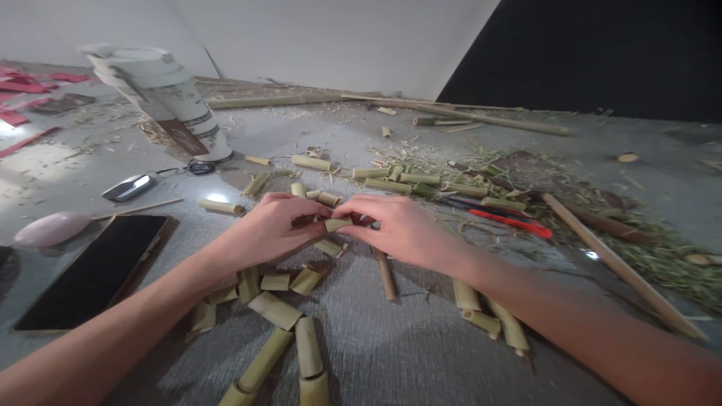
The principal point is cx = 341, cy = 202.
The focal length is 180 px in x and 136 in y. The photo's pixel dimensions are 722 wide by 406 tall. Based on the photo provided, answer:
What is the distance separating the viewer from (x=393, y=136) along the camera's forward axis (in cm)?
42.5

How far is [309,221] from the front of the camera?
0.22 m

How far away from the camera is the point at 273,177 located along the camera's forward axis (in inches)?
12.60

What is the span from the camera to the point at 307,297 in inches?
8.15

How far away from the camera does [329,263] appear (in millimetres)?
232

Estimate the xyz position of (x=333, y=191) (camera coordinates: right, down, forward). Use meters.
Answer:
(-0.013, -0.025, 0.308)

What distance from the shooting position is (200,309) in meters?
0.18

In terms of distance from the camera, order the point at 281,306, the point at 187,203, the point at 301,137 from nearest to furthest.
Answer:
1. the point at 281,306
2. the point at 187,203
3. the point at 301,137

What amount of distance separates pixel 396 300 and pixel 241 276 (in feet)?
0.60

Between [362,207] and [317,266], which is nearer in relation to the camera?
[362,207]

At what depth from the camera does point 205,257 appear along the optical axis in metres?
0.16

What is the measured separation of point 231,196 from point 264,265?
0.512 feet

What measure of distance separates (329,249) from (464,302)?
16.9cm

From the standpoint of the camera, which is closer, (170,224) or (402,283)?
(402,283)

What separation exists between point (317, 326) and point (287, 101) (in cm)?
62.5

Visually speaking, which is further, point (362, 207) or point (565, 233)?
point (565, 233)

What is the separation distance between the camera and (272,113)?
458mm

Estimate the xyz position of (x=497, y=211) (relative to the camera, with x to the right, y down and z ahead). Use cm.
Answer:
(25.2, 1.8, 28.5)

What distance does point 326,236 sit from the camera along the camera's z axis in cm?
25.4

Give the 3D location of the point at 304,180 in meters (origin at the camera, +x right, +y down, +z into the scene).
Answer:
(-0.065, -0.054, 0.322)

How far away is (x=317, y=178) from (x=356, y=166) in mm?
87

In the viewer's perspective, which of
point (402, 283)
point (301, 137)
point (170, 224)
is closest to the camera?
point (402, 283)

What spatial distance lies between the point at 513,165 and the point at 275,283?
528mm
